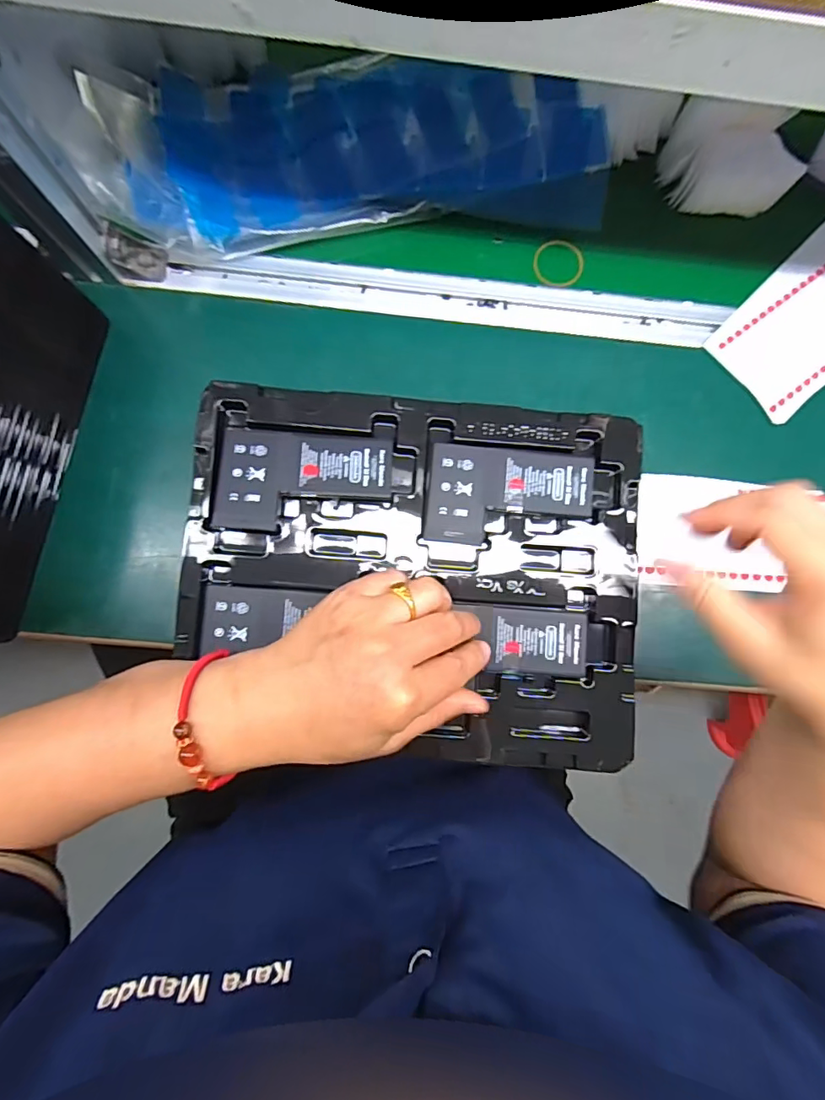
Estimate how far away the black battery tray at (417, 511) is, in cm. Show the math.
Opposite edges: (177, 588), (639, 588)
Physical size ≈ 28.3 cm
Size in the image = 639 − 177 = 462 px
Focal length ≈ 500 px
Depth = focal length × physical size / size in the image = 500 × 28.3 / 462 = 30.6 cm
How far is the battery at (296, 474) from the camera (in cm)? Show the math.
Opposite edges: (214, 476), (391, 491)
Physical size ≈ 10.9 cm
Size in the image = √((391 − 214)² + (491 − 476)²) = 178 px
Depth = focal length × physical size / size in the image = 500 × 10.9 / 178 = 30.6 cm
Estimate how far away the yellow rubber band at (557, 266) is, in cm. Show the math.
Opposite edges: (532, 264), (585, 264)
Physical size ≈ 4.8 cm
Size in the image = 585 − 532 = 53 px
Depth = focal length × physical size / size in the image = 500 × 4.8 / 53 = 45.3 cm
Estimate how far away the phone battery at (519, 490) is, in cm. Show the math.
Opposite edges: (425, 490), (592, 506)
Physical size ≈ 10.6 cm
Size in the image = √((592 − 425)² + (506 − 490)²) = 168 px
Depth = focal length × physical size / size in the image = 500 × 10.6 / 168 = 31.5 cm
